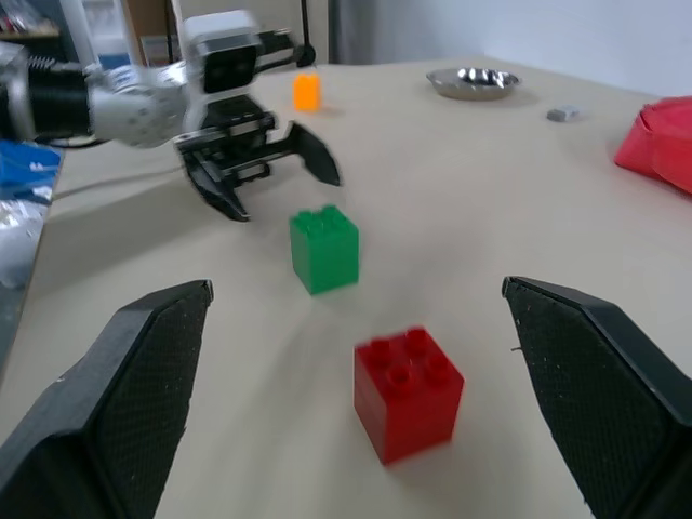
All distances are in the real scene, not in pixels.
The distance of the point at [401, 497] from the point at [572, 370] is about 0.12 metres.
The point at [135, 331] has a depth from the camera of 0.07 metres.
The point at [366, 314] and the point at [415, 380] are 0.10 metres apart.
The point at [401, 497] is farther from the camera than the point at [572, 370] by 0.09 metres.
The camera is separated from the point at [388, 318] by 0.26 metres.
